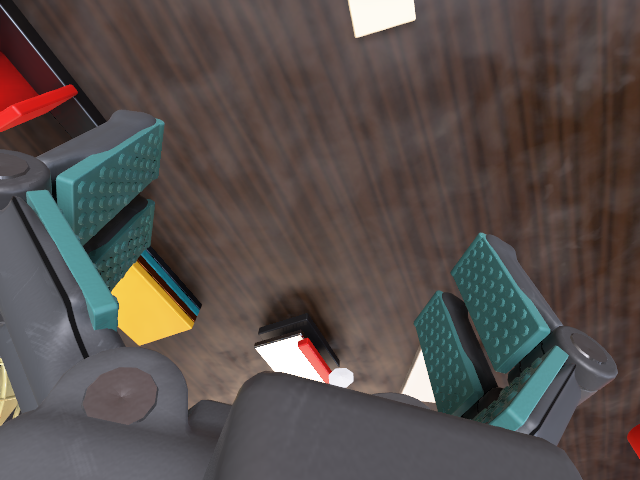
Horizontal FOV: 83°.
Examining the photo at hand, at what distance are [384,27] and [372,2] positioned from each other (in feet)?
0.06

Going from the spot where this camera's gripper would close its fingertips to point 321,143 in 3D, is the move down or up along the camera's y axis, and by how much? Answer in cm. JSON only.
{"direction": "up", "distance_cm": 8.6}

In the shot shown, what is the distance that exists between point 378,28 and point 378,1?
17 millimetres

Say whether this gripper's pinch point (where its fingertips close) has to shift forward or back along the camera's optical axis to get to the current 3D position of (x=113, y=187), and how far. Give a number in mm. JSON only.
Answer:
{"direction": "back", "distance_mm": 43}

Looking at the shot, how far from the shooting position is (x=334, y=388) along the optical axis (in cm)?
3.0

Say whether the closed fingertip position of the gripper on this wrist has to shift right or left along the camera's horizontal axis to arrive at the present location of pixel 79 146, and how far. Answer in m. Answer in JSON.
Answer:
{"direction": "left", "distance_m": 0.053}

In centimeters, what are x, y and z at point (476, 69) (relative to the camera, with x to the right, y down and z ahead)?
(12.4, -13.5, 28.8)

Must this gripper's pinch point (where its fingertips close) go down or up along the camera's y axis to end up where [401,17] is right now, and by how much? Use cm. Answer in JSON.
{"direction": "up", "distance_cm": 16.3}

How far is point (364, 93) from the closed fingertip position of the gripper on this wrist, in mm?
209

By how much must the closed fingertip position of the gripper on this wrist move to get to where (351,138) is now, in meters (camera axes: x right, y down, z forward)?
(0.032, -0.089, 0.187)

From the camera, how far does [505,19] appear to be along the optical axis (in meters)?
0.27

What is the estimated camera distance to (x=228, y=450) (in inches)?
0.96

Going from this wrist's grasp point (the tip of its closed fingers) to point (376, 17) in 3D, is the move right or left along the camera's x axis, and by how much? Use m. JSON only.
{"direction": "right", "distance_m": 0.046}

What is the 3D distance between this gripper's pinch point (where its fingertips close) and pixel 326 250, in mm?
259

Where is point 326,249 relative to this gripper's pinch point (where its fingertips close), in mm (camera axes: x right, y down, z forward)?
(11, 11, 258)

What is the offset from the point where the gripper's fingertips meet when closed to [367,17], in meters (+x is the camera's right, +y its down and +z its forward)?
(0.039, -0.163, 0.132)

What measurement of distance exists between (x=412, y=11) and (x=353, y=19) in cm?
4.3

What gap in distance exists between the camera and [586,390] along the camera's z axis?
89 mm

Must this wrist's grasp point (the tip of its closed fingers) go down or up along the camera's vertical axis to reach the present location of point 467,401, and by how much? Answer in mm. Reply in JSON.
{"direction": "down", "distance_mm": 51}

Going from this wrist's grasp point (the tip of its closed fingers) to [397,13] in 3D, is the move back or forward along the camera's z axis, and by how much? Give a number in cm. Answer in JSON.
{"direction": "forward", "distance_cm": 13.0}
